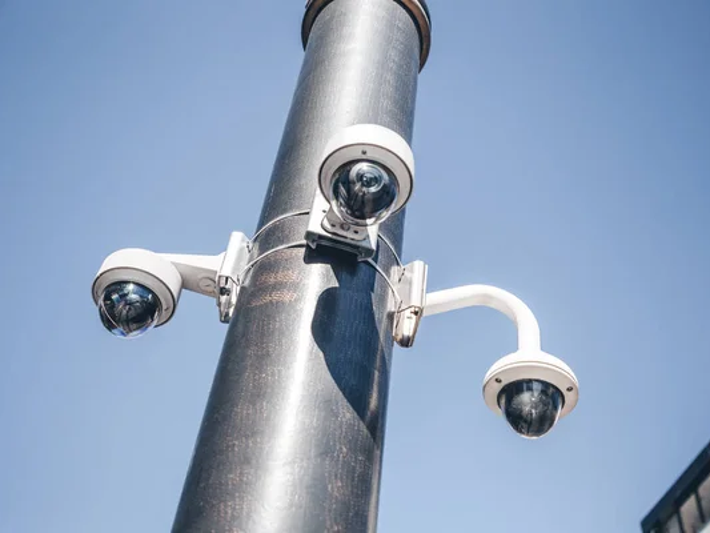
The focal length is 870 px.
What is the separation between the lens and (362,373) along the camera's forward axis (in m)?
2.16

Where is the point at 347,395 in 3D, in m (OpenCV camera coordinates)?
(-0.02, 0.31, 2.09)

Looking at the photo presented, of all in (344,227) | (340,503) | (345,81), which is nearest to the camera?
(340,503)

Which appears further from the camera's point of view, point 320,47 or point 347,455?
point 320,47

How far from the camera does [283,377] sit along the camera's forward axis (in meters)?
2.06

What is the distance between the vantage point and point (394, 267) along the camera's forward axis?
2547 millimetres

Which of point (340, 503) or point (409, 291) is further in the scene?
point (409, 291)

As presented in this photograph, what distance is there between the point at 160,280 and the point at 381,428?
833 millimetres

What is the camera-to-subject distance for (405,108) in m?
2.94

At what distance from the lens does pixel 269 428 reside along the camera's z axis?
1.97 metres

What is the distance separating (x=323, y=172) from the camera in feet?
7.22

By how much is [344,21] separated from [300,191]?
2.98 feet

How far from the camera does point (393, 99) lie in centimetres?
289

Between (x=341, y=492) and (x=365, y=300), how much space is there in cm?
58

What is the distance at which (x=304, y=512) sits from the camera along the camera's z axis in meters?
1.83

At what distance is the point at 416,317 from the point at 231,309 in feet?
1.73

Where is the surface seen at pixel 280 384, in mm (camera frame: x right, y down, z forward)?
(-174, 276, 2047)

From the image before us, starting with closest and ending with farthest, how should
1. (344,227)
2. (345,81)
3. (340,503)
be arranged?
(340,503)
(344,227)
(345,81)

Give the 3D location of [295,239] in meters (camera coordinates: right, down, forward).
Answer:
(-0.17, -0.08, 2.43)

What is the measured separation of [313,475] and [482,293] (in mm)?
1110

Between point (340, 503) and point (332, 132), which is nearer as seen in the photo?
point (340, 503)

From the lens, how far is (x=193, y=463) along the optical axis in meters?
2.03

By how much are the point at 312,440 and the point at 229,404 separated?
232 millimetres
